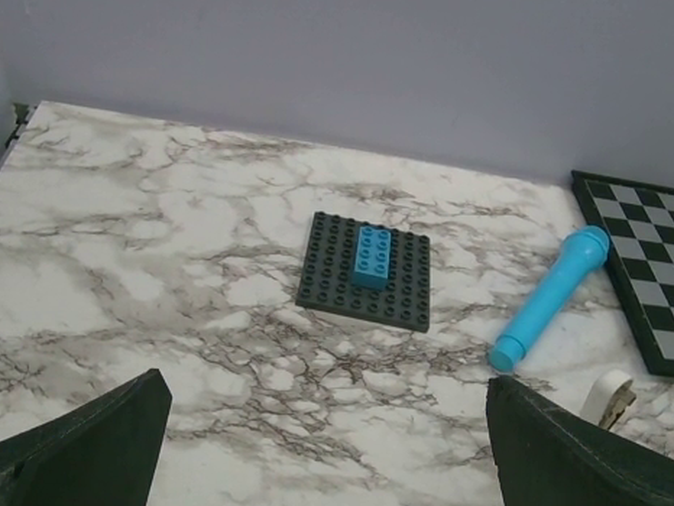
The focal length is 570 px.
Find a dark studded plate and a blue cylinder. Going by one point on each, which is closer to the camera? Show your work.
Dark studded plate: pixel (326, 289), depth ≈ 53.6 cm
Blue cylinder: pixel (583, 253), depth ≈ 60.4 cm
Comparison: 53.6 < 60.4
Answer: dark studded plate
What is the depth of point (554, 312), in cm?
55.8
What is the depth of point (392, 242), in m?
0.597
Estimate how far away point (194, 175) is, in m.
0.615
